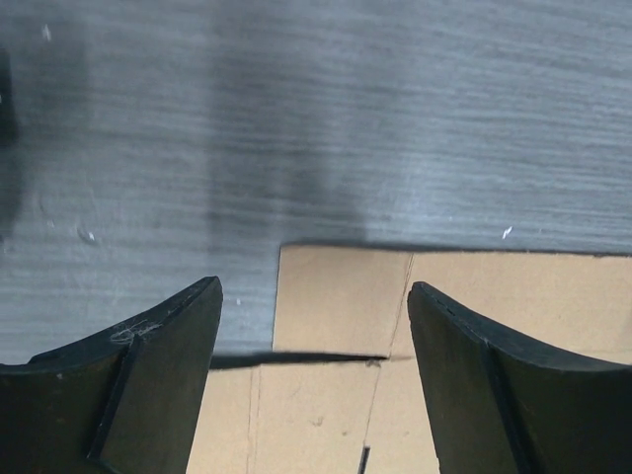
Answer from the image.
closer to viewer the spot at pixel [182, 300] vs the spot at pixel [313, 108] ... spot at pixel [182, 300]
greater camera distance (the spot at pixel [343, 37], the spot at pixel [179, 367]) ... spot at pixel [343, 37]
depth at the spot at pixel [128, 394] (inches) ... 3.1
